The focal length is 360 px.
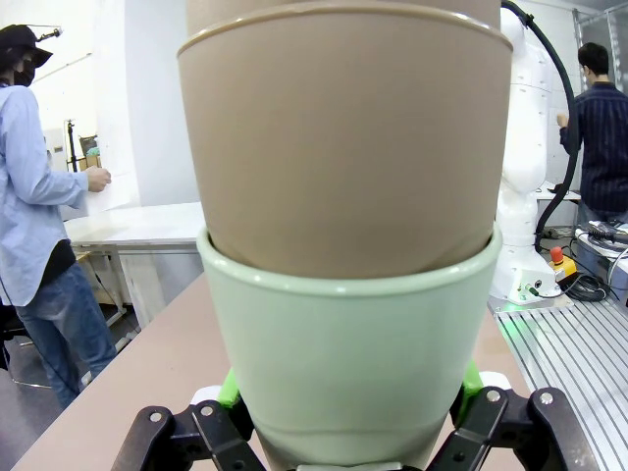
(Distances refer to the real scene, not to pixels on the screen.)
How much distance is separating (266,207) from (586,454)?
0.303 ft

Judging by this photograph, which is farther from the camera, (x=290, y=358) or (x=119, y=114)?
(x=119, y=114)

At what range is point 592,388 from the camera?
18.76 inches

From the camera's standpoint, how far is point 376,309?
0.063 m

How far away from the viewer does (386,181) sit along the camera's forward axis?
0.183 ft

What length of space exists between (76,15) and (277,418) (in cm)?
423.9

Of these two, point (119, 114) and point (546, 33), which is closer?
point (119, 114)

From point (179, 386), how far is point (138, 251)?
3.513 feet

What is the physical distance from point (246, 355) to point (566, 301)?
986mm

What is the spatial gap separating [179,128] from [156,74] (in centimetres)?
43.8

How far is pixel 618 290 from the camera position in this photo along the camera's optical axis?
2.515ft

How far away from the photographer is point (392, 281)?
61 mm

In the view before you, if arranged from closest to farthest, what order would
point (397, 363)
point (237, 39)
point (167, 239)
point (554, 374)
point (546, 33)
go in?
point (237, 39) → point (397, 363) → point (554, 374) → point (167, 239) → point (546, 33)

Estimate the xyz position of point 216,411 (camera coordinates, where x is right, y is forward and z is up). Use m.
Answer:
(-0.028, 0.092, -0.049)

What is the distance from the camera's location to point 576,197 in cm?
169.3

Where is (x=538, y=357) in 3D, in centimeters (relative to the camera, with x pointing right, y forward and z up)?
(45.7, 60.1, -23.7)

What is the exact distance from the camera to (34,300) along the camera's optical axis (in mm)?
841

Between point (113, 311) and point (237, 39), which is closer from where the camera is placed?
point (237, 39)

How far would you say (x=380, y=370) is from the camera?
6.9 cm

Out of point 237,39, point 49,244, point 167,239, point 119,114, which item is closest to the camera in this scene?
point 237,39

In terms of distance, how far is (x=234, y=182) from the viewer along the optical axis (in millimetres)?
62

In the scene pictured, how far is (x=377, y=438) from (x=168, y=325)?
589 mm

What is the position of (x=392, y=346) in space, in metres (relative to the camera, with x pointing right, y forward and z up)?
(0.015, 0.067, -0.021)
